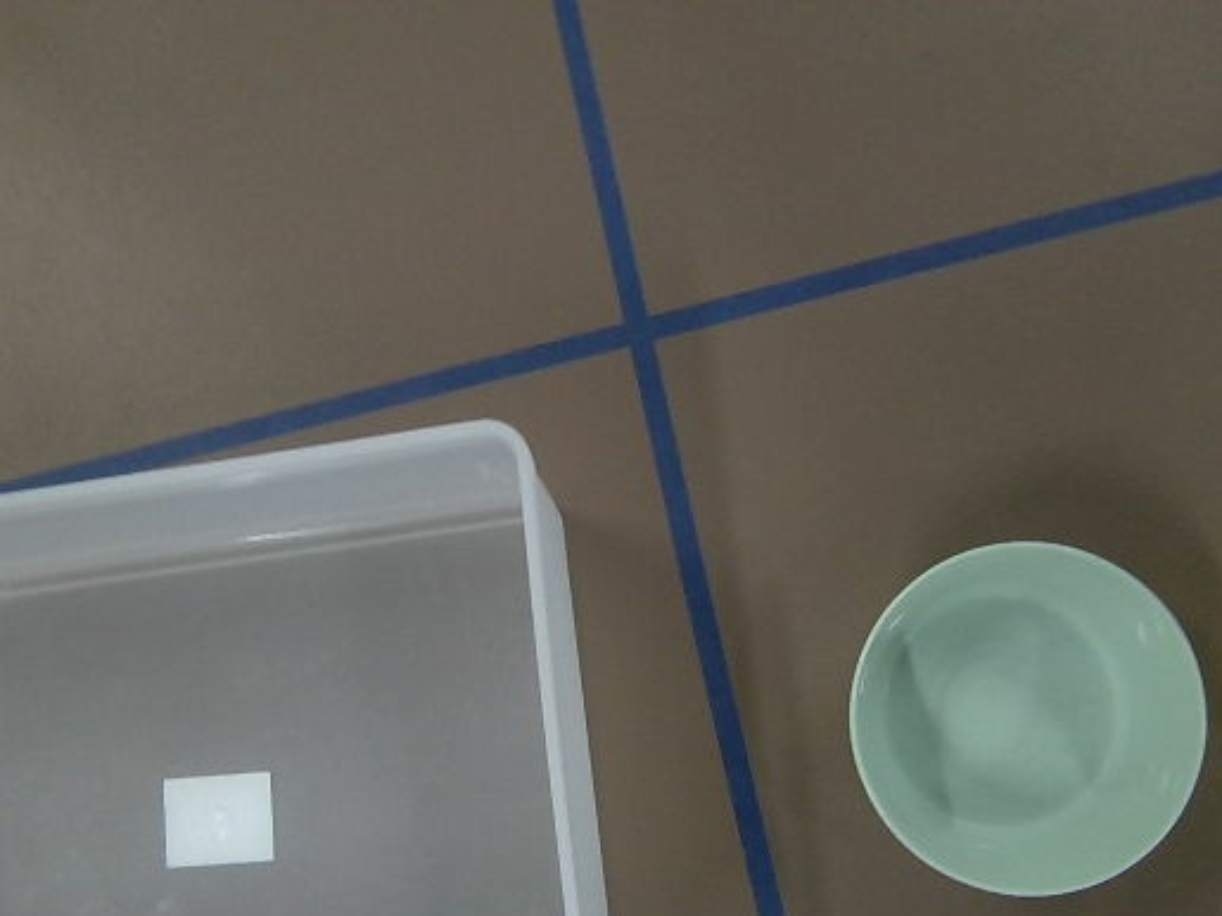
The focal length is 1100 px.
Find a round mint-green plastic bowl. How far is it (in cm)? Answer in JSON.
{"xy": [1026, 701], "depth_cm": 41.8}
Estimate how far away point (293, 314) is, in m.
0.455
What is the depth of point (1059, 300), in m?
0.427
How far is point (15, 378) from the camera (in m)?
0.464
